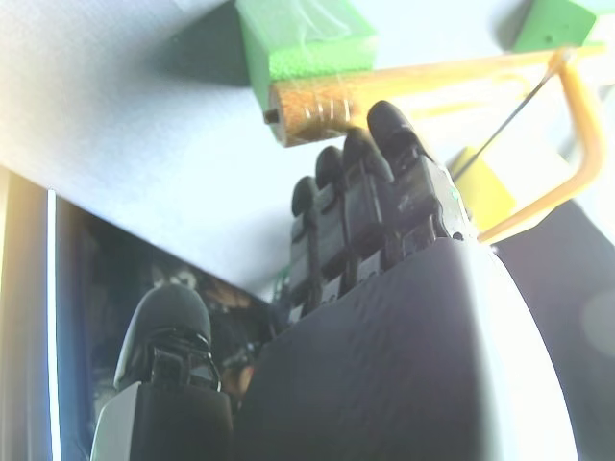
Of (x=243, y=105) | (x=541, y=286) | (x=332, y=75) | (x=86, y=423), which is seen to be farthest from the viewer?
(x=541, y=286)

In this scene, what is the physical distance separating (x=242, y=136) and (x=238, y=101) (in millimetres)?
33

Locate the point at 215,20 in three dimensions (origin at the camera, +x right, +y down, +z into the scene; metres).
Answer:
(-0.067, -0.132, 0.185)

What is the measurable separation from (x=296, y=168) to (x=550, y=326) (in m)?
0.56

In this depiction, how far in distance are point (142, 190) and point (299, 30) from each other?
0.624 feet

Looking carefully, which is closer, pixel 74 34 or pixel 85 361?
pixel 74 34

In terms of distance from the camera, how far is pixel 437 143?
371 millimetres

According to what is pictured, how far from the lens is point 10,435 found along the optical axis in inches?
13.08

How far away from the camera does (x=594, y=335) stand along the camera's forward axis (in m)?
0.53

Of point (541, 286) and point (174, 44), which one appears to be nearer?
point (174, 44)

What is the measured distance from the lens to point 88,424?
0.42 meters

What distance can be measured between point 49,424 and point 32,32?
437 mm

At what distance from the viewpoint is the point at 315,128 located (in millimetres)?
158

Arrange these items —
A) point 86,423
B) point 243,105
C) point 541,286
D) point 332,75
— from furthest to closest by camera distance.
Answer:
1. point 541,286
2. point 86,423
3. point 243,105
4. point 332,75

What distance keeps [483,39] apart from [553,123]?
261 mm

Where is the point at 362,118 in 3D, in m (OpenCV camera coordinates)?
(0.017, -0.066, 0.164)

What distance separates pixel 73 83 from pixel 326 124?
0.509 feet

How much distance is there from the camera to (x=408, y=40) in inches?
9.55

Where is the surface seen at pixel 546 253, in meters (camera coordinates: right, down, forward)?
(0.418, 0.015, 0.608)

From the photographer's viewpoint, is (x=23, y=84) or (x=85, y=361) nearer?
(x=23, y=84)

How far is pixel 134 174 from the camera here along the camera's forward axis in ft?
0.82

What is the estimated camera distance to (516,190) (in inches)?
14.07

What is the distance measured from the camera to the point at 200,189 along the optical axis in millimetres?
292
